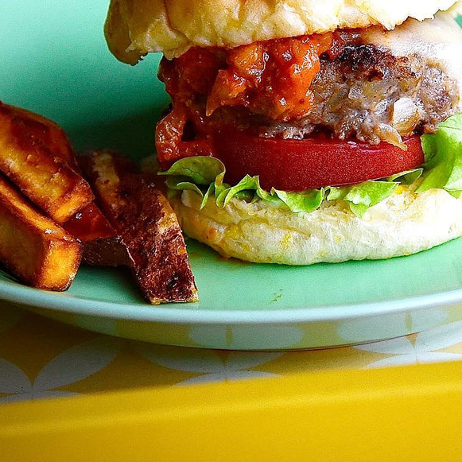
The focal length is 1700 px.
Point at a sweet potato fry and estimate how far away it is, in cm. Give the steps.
Position in the image: (142, 227)
Edge pixels: (100, 152), (183, 300)
Apparent size = √((183 - 100)² + (300 - 152)²) = 170 px
True size ≈ 4.1 cm
Depth = focal length · true size / apparent size = 1700 · 4.1 / 170 = 41.0 cm
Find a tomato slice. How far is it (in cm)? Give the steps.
Position in the image: (287, 155)
Edge pixels: (155, 142), (417, 167)
Apparent size = √((417 - 155)² + (167 - 142)²) = 263 px
True size ≈ 6.7 cm
Depth = focal length · true size / apparent size = 1700 · 6.7 / 263 = 43.3 cm
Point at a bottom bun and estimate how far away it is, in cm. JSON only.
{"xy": [339, 224], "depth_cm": 42.5}
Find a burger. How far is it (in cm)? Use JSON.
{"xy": [323, 71], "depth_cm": 42.9}
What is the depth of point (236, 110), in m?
0.44
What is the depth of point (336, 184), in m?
0.43
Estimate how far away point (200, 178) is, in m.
0.44
